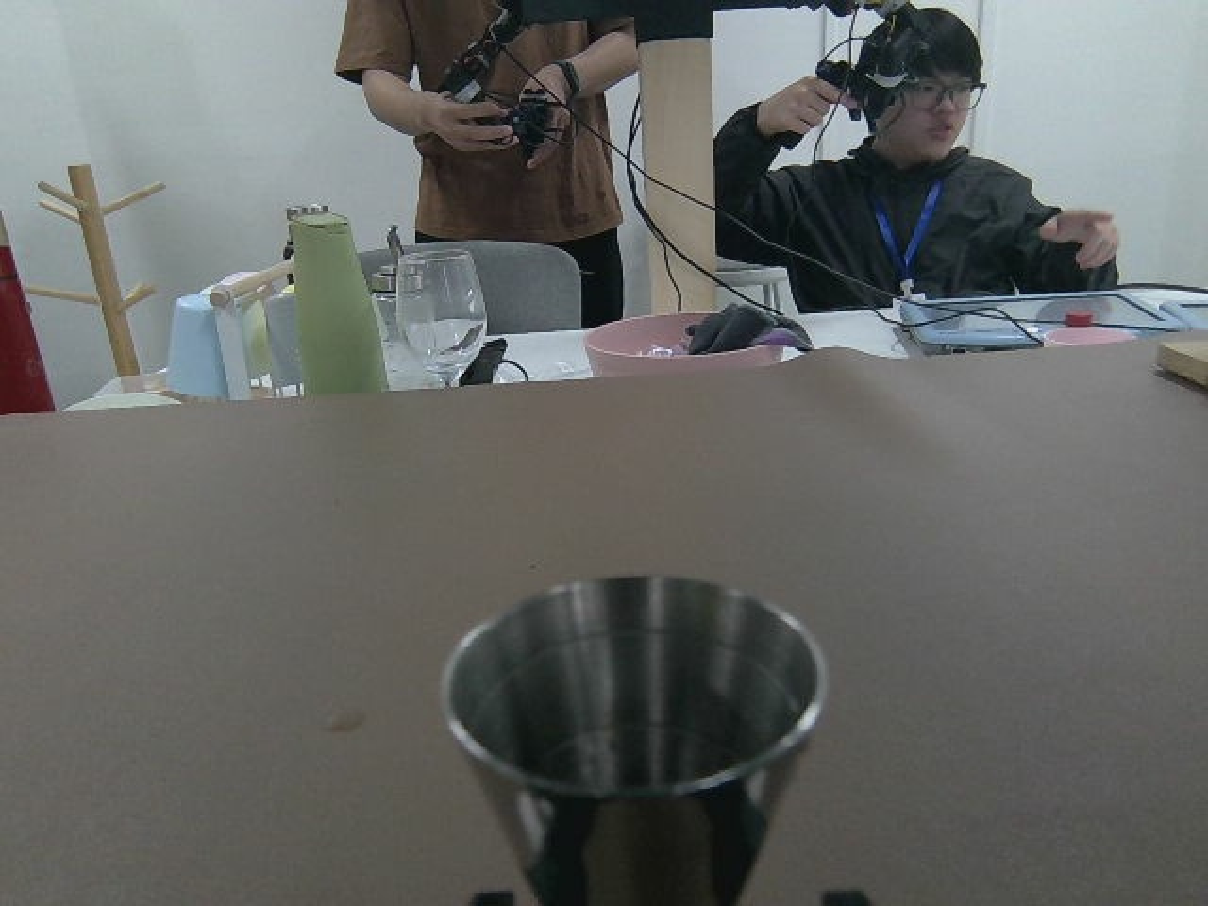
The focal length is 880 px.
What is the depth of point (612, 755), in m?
0.162
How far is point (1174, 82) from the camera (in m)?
2.472
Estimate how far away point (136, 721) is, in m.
0.302
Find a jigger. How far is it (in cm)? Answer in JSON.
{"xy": [631, 716], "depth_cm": 16.3}
